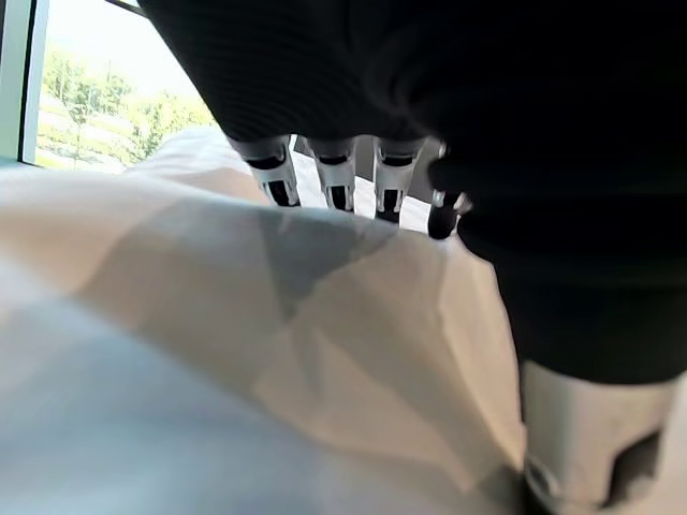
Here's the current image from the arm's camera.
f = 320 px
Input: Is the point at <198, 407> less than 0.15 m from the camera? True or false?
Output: true
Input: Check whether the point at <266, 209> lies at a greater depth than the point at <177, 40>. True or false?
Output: true
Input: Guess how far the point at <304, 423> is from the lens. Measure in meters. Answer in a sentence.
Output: I'd estimate 0.094 m.
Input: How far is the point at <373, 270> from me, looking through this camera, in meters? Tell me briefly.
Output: Roughly 0.134 m.
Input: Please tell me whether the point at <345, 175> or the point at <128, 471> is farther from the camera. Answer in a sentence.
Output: That would be the point at <345, 175>.
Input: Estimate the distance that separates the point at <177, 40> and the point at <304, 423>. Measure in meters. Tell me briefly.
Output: Straight line: 0.099 m.
